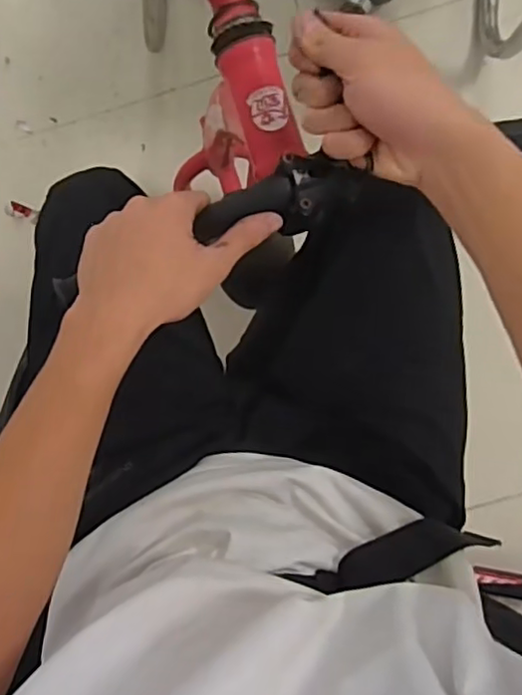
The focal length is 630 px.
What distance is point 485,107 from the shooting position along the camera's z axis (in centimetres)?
109.2

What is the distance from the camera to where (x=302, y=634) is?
337 millimetres

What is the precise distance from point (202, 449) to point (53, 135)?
27.32 inches

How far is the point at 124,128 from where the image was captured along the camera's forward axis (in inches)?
39.70

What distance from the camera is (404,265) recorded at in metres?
0.616

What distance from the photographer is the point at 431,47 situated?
1113mm

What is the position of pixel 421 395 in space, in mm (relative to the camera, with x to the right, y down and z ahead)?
(139, 42, 597)

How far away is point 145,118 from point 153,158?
0.218ft

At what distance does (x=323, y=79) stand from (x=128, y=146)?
0.686 m

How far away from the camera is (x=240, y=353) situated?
791 millimetres

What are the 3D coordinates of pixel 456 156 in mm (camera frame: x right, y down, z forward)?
(108, -110, 380)

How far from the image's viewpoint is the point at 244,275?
0.810 metres

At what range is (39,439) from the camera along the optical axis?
0.358m

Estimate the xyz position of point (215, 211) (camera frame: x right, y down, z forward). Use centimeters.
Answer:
(-3.4, -9.7, 44.7)

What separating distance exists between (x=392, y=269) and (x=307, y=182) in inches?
8.44

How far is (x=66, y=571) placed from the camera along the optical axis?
48.0 cm

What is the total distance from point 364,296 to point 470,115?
26.2 cm
